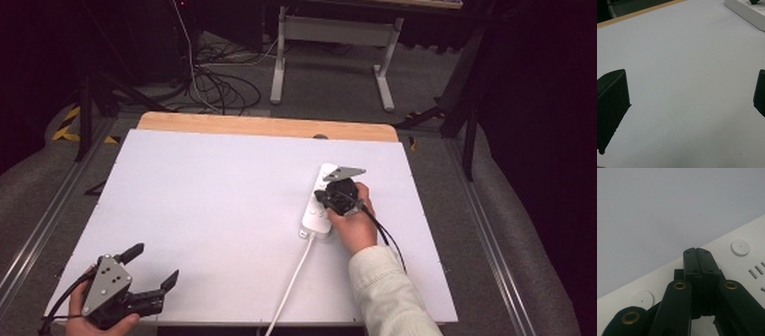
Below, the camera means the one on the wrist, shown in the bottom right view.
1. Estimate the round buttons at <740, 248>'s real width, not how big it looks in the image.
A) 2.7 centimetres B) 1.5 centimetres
B) 1.5 centimetres
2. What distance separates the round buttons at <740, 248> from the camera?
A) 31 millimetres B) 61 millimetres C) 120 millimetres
C) 120 millimetres
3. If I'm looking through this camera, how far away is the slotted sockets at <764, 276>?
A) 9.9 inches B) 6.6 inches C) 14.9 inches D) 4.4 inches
D) 4.4 inches
